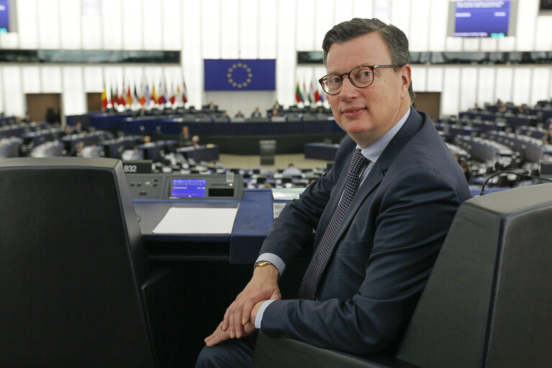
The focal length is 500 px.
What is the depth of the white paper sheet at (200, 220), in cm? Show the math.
Opposite edges: (160, 220), (234, 220)
Real size ~ 30.5 cm
Apparent size = 234 - 160 = 74 px
Distance = focal length * real size / apparent size = 500 * 30.5 / 74 = 206.1 cm
